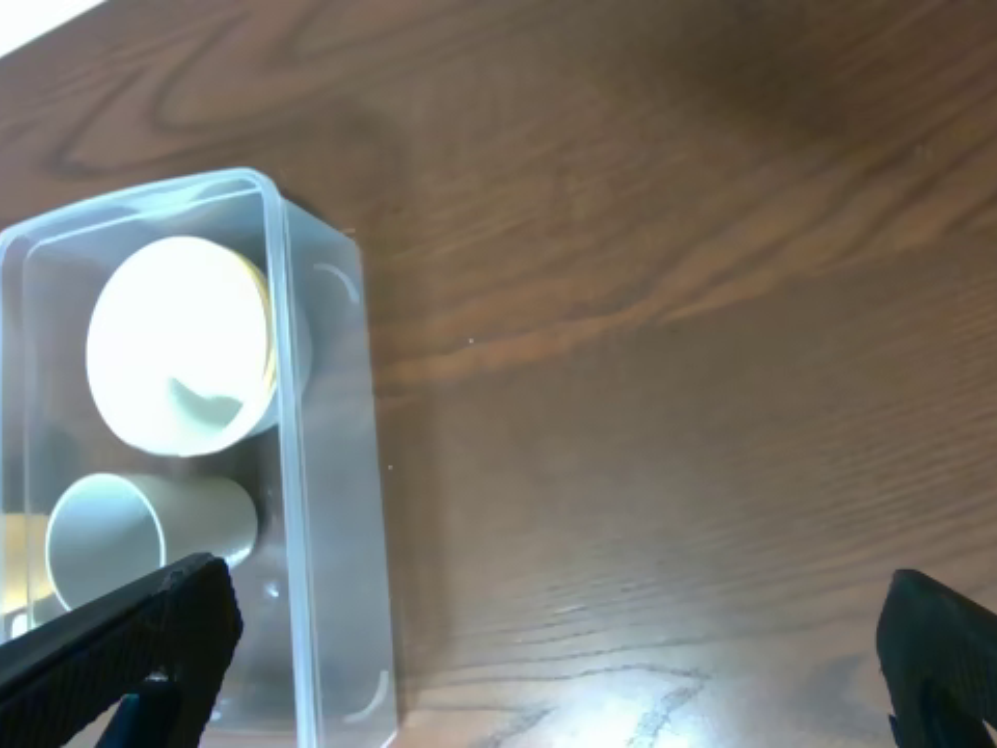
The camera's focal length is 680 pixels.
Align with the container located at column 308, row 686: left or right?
left
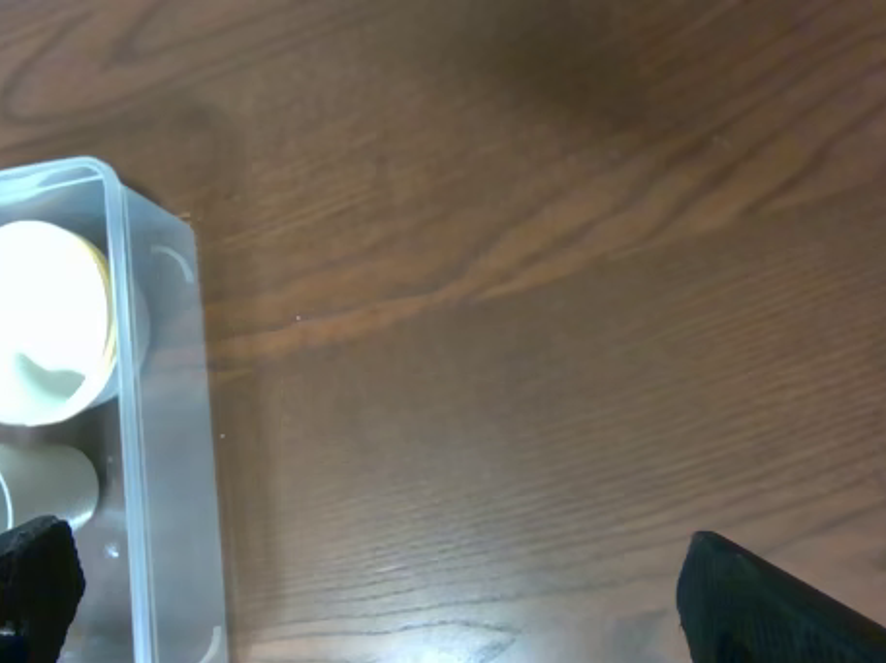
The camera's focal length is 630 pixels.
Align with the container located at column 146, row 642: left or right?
left
